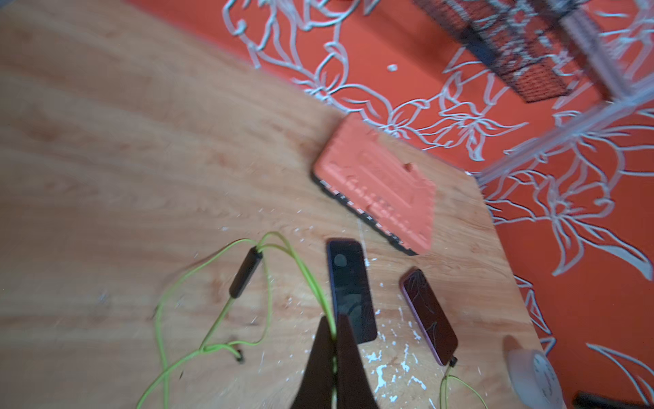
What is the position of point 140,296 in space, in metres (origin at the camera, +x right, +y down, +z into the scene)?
(-0.200, 0.097, 0.241)

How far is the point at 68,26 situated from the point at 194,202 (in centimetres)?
30.2

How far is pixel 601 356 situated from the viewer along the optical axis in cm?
55.5

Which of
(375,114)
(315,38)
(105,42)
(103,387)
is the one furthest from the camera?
(375,114)

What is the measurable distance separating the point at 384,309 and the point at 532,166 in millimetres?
746

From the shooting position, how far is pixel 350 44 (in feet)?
1.544

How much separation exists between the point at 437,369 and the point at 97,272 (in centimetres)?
49.0

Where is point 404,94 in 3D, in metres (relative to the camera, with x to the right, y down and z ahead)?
(0.181, -0.240, 0.569)

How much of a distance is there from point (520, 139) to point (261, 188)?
815 mm

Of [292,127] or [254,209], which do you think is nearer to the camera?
[254,209]

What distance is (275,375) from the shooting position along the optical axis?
0.270m

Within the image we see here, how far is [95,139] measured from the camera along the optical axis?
28.3 cm

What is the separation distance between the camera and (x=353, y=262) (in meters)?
0.392

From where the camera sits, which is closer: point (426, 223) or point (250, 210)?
point (250, 210)

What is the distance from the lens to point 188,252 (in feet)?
0.920

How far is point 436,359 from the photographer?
39.5cm

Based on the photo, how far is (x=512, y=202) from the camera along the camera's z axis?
0.793m
